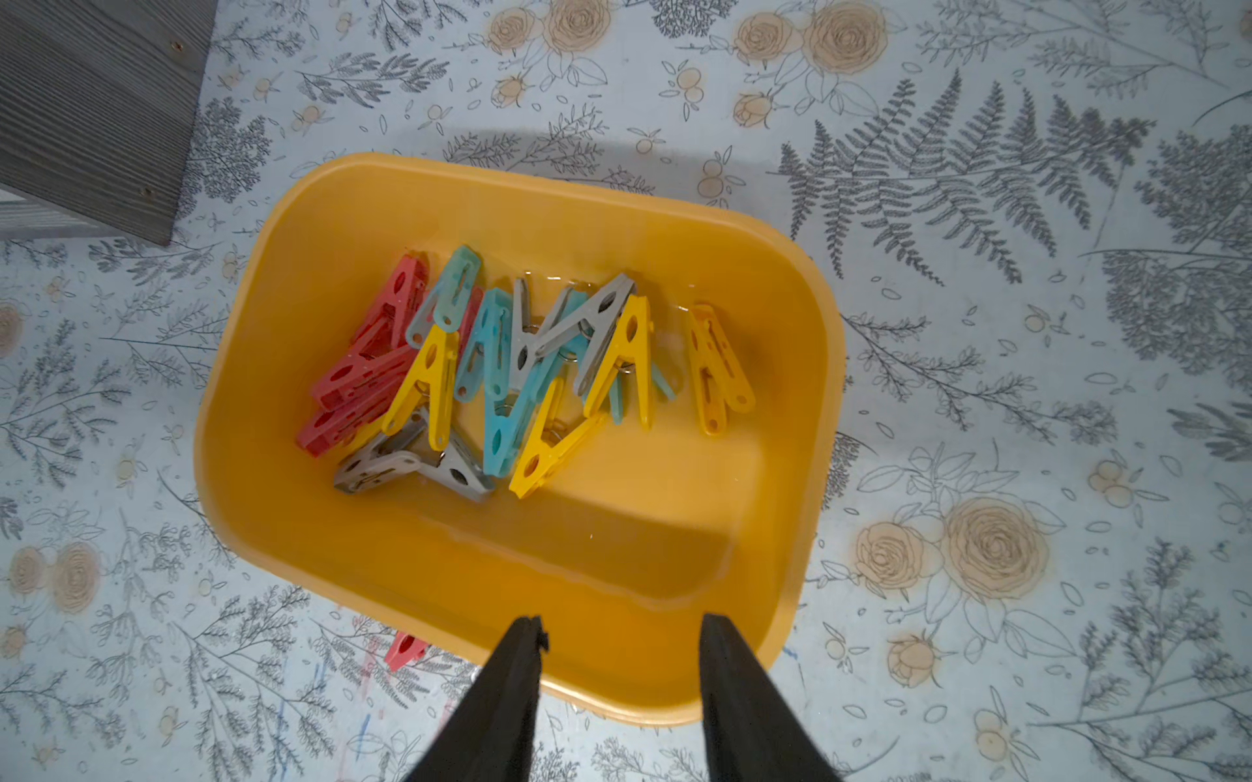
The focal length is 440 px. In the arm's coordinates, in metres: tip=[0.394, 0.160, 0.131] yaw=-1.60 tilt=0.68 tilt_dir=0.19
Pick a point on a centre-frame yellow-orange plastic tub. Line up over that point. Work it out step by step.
Centre-frame yellow-orange plastic tub: at (667, 530)
Where the gripper would land: (663, 558)
Gap right in the picture ≈ 0.002 m
Gap up in the picture ≈ 0.011 m
Picture right, in the arm's axes = (cos(yaw), sin(yaw)) = (cos(-1.60), sin(-1.60)) = (-0.029, -1.000)
Picture up, in the arm's axes = (-sin(yaw), cos(yaw)) = (1.000, -0.029)
Move = gap right · picture right + gap up · picture up = 0.002 · (-0.029, -1.000) + 0.011 · (1.000, -0.029) = (0.011, -0.002) m
New position = tip + move = (0.394, 0.160) + (0.011, -0.002) = (0.405, 0.158) m
Distance to move = √(0.011² + (-0.002)²) = 0.011 m
Lined up already (within 0.02 m)? 0.011 < 0.02, so yes
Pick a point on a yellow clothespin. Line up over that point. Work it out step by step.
Yellow clothespin: at (628, 348)
Where the gripper would land: (663, 558)
Gap right in the picture ≈ -0.013 m
Gap up in the picture ≈ 0.088 m
Picture right, in the arm's axes = (cos(yaw), sin(yaw)) = (cos(-1.60), sin(-1.60)) = (-0.029, -1.000)
Picture up, in the arm's axes = (-sin(yaw), cos(yaw)) = (1.000, -0.029)
Move = gap right · picture right + gap up · picture up = -0.013 · (-0.029, -1.000) + 0.088 · (1.000, -0.029) = (0.088, 0.010) m
New position = tip + move = (0.394, 0.160) + (0.088, 0.010) = (0.482, 0.170) m
Distance to move = √(0.088² + 0.010²) = 0.089 m
Lined up already (within 0.02 m)? 0.089 ≥ 0.02, so no
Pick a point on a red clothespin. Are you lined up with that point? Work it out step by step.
Red clothespin: at (398, 655)
Where the gripper would land: (663, 558)
Gap right in the picture ≈ -0.129 m
Gap up in the picture ≈ -0.046 m
Picture right, in the arm's axes = (cos(yaw), sin(yaw)) = (cos(-1.60), sin(-1.60)) = (-0.029, -1.000)
Picture up, in the arm's axes = (-sin(yaw), cos(yaw)) = (1.000, -0.029)
Move = gap right · picture right + gap up · picture up = -0.129 · (-0.029, -1.000) + (-0.046) · (1.000, -0.029) = (-0.042, 0.130) m
New position = tip + move = (0.394, 0.160) + (-0.042, 0.130) = (0.352, 0.290) m
Distance to move = √((-0.042)² + 0.130²) = 0.137 m
Lined up (within 0.02 m)? 0.137 ≥ 0.02, so no
